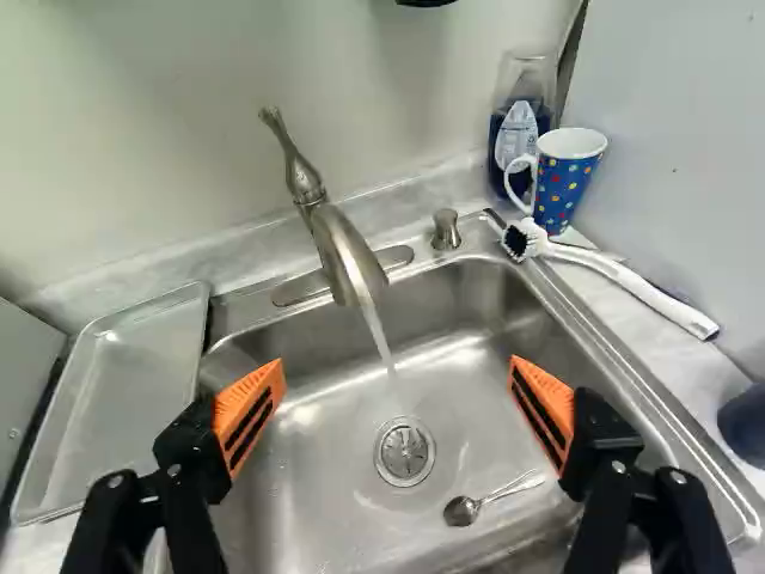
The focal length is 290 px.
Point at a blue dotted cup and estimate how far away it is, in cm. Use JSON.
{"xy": [565, 184], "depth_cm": 40.2}
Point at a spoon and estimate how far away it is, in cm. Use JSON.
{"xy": [464, 510], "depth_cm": 44.1}
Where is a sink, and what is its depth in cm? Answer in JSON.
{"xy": [322, 502], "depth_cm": 47.7}
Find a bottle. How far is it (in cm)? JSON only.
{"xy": [518, 130], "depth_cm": 42.9}
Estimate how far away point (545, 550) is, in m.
0.376
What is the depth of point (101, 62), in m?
0.301
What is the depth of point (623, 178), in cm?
38.3
